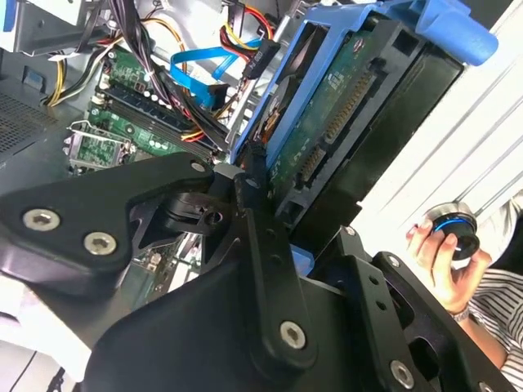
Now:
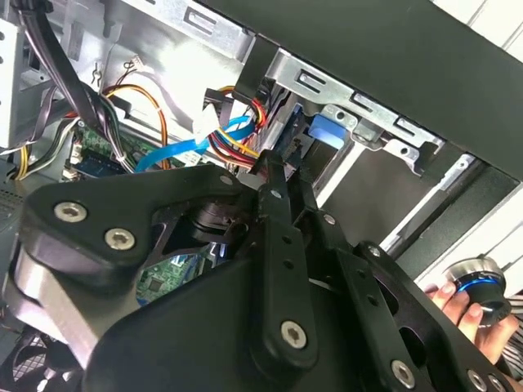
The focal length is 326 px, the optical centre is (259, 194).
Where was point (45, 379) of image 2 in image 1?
hidden
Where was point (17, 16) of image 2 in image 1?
out of view
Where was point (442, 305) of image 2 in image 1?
[420, 242]
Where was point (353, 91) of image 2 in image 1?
out of view
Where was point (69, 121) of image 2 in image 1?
[101, 50]
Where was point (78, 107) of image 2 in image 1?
[125, 11]
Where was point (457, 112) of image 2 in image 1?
out of view
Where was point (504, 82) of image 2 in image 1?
out of view
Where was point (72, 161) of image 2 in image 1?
[101, 86]
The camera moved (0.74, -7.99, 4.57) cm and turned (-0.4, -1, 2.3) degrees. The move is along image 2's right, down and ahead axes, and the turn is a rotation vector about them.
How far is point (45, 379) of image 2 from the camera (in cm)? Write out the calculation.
Same point in image 1: hidden, so can't triangulate
Depth by eye ≈ 32.0 cm
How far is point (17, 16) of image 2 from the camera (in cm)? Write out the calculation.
Same point in image 1: out of view, so can't triangulate
Depth by eye ≈ 15.0 cm
